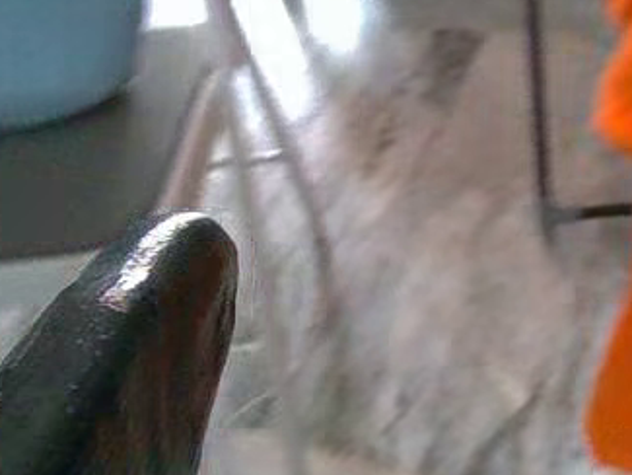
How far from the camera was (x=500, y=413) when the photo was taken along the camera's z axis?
85.2 centimetres

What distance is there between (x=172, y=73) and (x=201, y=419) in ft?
2.232

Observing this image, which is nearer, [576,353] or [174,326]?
[174,326]

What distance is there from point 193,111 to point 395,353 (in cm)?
39.1

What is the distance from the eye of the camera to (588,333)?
0.888 m

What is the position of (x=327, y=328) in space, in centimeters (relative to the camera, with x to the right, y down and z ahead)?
(1.7, 11.0, 97.7)

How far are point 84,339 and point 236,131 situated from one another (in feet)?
2.220

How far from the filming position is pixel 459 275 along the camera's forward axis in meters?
0.989

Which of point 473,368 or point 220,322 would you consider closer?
point 220,322

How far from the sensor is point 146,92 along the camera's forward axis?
0.724 meters

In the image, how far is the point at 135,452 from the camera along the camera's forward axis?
7.2 centimetres

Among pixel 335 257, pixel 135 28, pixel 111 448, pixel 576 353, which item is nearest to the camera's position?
pixel 111 448

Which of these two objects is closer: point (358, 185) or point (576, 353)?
point (576, 353)

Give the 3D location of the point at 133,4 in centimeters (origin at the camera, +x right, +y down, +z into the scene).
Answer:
(-15.3, -19.9, 69.5)

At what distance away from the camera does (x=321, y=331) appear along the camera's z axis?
0.974m

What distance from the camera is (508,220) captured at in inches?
40.66

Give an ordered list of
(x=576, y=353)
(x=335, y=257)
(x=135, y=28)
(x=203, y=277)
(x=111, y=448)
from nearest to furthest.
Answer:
1. (x=111, y=448)
2. (x=203, y=277)
3. (x=135, y=28)
4. (x=576, y=353)
5. (x=335, y=257)

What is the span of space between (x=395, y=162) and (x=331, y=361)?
34.9 cm

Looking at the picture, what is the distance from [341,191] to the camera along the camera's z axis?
113.9 centimetres

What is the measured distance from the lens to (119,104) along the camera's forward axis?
71.9 centimetres

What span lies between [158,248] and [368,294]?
3.011ft

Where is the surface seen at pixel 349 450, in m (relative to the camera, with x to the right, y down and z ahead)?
(0.038, 0.230, 0.865)

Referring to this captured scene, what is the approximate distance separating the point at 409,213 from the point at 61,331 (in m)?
1.018
